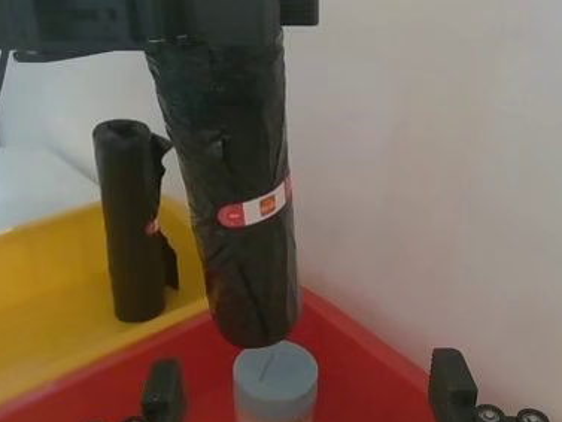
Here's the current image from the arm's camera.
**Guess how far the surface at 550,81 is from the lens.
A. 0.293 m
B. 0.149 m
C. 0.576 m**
A

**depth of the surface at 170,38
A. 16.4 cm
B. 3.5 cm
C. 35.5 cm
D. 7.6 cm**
A

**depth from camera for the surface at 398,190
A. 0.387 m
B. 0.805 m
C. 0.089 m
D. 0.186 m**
A

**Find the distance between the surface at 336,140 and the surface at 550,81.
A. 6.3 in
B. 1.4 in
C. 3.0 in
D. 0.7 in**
A

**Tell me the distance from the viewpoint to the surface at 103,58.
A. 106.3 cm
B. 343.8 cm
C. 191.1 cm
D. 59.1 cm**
D

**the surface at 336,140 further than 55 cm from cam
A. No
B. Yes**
A

